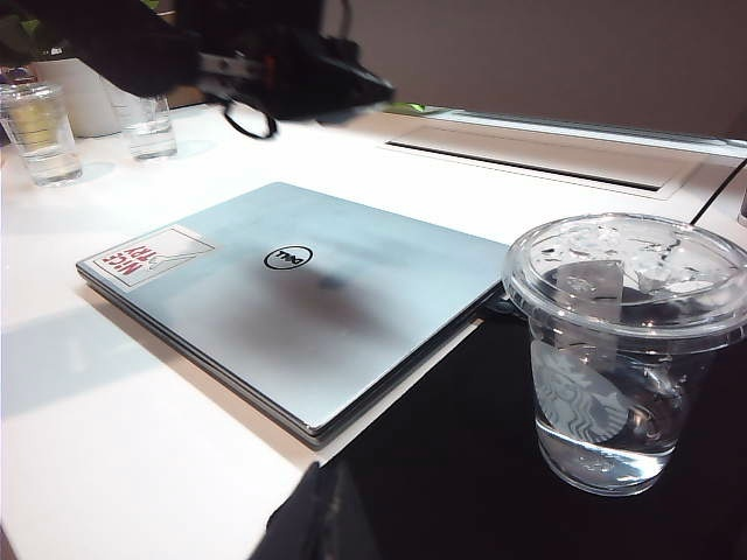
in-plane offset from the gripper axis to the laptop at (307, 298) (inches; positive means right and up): -2.0, -5.2
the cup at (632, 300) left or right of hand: right
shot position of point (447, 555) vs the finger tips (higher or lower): lower
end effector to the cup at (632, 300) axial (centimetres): 11.0
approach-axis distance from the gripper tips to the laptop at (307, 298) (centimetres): 25.9
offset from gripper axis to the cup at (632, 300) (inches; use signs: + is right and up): 4.1, -1.3
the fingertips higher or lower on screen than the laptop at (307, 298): lower
